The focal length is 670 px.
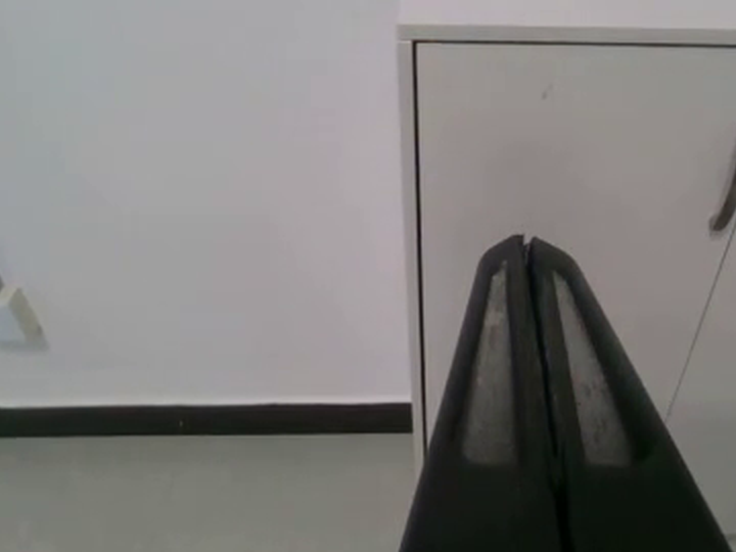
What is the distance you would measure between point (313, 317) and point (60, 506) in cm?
50.5

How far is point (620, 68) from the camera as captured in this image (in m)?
0.43

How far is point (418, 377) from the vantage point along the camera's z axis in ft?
2.05

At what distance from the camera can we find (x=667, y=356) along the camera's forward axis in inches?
23.99

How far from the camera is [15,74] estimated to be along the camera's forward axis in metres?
0.80

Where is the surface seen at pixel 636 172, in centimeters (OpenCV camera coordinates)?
(20.1, -7.8, 48.0)

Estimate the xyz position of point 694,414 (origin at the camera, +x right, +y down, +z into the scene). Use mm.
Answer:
(341, 145, 661)

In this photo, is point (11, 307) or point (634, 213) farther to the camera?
point (11, 307)

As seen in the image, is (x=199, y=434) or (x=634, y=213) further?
(x=199, y=434)

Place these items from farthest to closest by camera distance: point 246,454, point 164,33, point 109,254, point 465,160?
point 246,454
point 109,254
point 164,33
point 465,160

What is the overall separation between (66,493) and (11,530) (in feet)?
0.27

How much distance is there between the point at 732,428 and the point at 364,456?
0.61 m

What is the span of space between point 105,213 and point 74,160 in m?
0.08

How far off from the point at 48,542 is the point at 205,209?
57.9 centimetres

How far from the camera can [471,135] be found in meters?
0.47

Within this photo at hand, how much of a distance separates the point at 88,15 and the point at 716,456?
826 mm

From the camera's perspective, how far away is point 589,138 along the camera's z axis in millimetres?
465

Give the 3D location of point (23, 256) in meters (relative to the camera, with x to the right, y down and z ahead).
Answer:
(-0.446, -0.025, 0.964)

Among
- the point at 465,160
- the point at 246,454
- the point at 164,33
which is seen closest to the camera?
the point at 465,160

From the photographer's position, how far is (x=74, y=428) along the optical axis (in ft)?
3.85

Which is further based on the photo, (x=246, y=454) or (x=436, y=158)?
(x=246, y=454)

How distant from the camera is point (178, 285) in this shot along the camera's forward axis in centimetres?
97.6

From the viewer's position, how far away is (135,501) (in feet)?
3.62
